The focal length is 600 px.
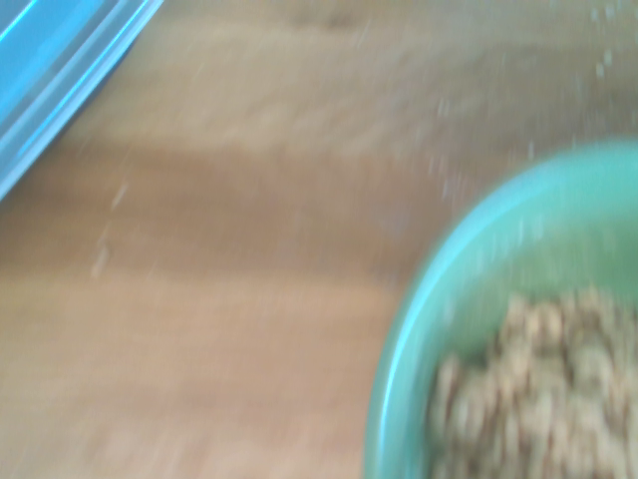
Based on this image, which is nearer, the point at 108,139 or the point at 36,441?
the point at 36,441

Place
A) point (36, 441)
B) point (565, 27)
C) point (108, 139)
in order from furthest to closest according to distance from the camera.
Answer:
point (565, 27) > point (108, 139) > point (36, 441)

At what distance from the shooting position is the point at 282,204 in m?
0.23

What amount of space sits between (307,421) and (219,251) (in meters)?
0.07

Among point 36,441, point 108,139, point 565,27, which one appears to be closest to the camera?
point 36,441

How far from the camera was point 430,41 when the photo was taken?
25.0cm

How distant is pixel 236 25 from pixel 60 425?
0.16 metres

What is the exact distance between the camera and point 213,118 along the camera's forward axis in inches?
9.13

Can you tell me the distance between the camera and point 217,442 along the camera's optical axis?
204 mm

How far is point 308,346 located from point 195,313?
0.136 feet

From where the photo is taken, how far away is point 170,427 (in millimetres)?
203

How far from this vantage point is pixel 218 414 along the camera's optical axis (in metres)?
0.21

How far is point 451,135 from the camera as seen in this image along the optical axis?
241mm

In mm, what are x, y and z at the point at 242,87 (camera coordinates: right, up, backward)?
(-30, 57, -236)

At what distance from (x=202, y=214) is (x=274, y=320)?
0.155 feet

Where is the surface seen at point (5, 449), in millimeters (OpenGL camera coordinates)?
(-102, -69, -197)

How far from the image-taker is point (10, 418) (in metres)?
0.20

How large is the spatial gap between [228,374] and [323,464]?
0.04m

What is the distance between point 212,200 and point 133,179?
30mm

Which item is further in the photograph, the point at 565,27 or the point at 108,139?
the point at 565,27

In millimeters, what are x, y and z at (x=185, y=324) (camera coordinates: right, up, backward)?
(-47, -32, -212)

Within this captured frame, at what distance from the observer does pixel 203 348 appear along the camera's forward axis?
0.692ft
